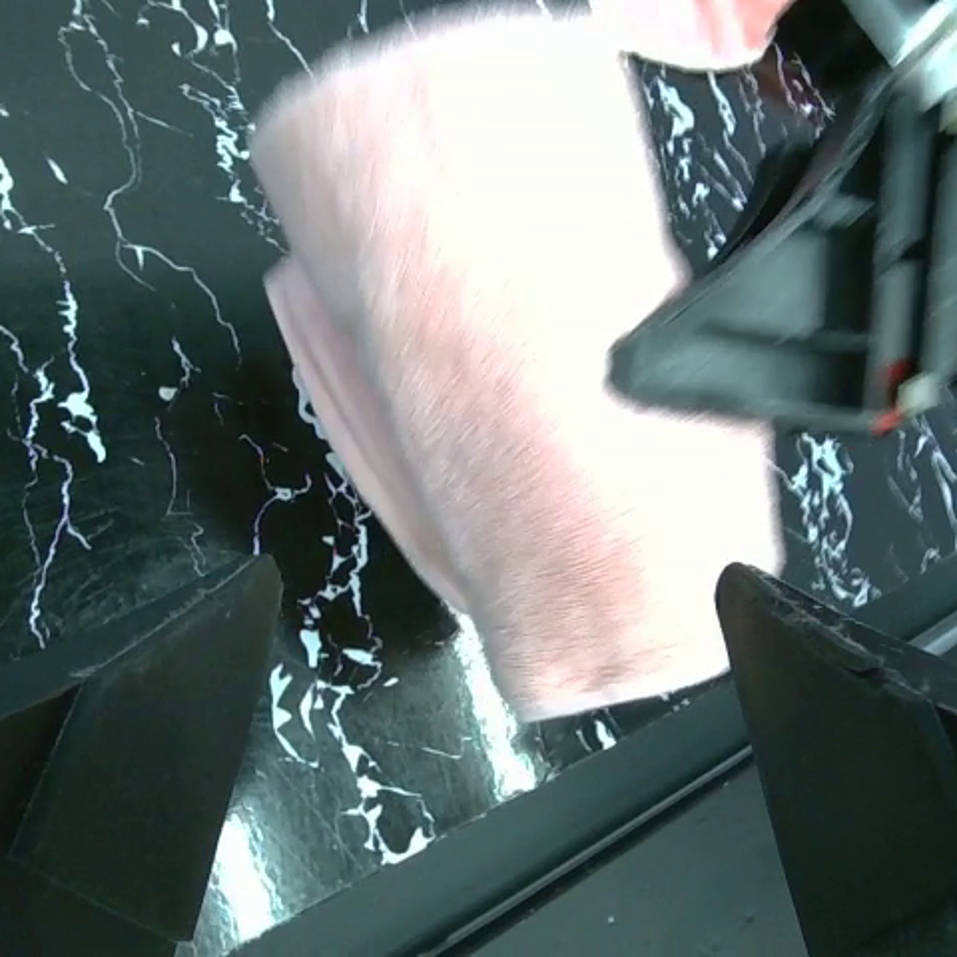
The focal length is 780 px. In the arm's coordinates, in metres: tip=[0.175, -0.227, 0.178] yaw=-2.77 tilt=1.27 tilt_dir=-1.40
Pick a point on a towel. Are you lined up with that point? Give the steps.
Towel: pixel (457, 168)
Going straight down, the gripper lands at: (259, 668)
Error right in the picture ~ -0.012 m, ignoring height (the point only appears right of the landing spot because of the viewpoint)
Error up in the picture ~ 0.096 m
Picture right, in the arm's axes = (cos(yaw), sin(yaw)) = (cos(-2.77), sin(-2.77)) = (-0.932, -0.363)
Picture up, in the arm's axes = (-sin(yaw), cos(yaw)) = (0.363, -0.932)
Move = error right * picture right + error up * picture up = -0.012 * (-0.932, -0.363) + 0.096 * (0.363, -0.932) = (0.046, -0.085) m
Goal = tip + move = (0.175, -0.227) + (0.046, -0.085) = (0.221, -0.312) m
Distance to move = sqrt(0.046**2 + (-0.085)**2) = 0.097 m
Lined up (within 0.02 m)? 0.097 >= 0.02, so no
